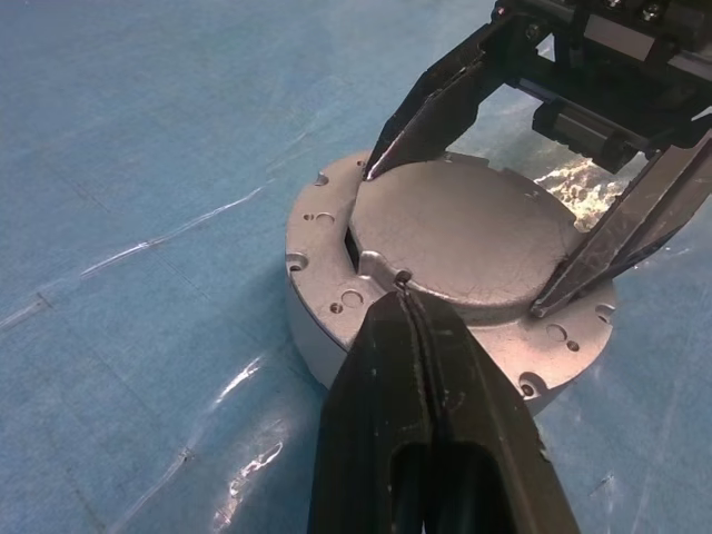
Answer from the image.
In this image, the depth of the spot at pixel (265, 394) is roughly 12.2 cm.
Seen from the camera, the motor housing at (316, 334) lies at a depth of 10.9 cm.
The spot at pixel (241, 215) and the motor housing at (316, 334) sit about 7.4 cm from each other.
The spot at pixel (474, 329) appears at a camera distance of 10.6 cm.
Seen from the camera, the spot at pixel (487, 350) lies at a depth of 10.3 cm.
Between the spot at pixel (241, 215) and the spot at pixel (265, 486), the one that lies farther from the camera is the spot at pixel (241, 215).
